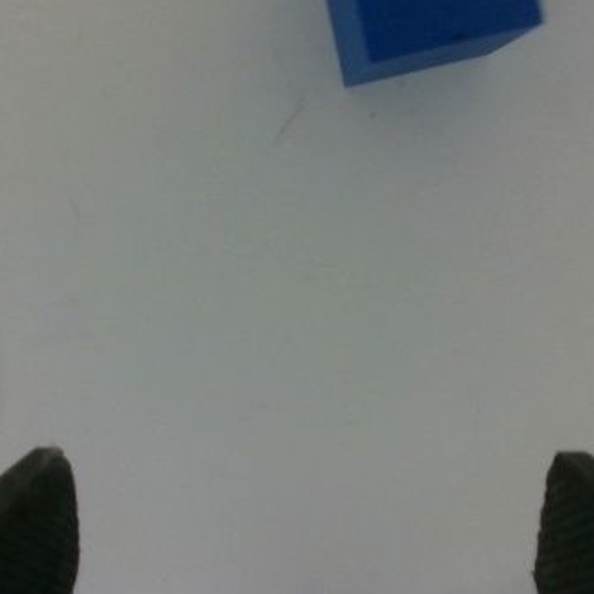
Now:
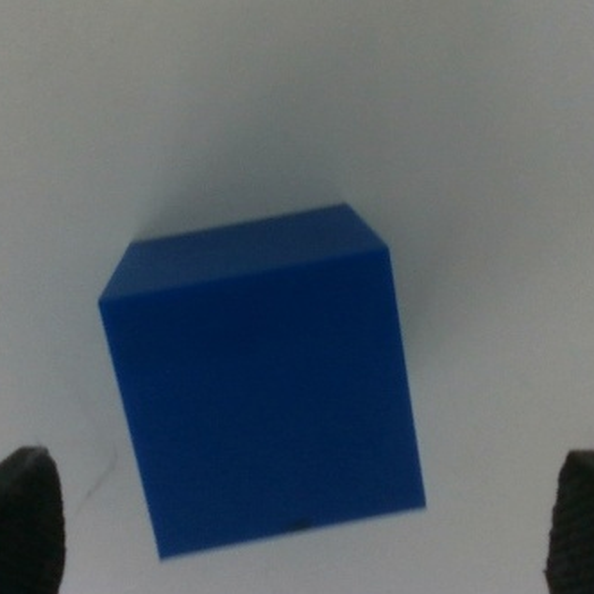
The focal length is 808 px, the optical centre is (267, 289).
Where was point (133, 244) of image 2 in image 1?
out of view
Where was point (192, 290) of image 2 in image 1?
out of view
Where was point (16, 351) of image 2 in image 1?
[244, 42]
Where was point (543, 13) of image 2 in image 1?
out of view
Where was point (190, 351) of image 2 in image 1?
out of view
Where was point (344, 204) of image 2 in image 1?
out of view
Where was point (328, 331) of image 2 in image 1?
out of view
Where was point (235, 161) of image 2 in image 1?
out of view
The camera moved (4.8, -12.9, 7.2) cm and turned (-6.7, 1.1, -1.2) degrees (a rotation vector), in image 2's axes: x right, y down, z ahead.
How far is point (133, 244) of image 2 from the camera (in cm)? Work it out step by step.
Same point in image 1: out of view, so can't triangulate
Depth by eye ~ 18.3 cm
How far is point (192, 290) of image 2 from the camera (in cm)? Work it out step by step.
Same point in image 1: out of view, so can't triangulate
Depth by eye ~ 13.8 cm
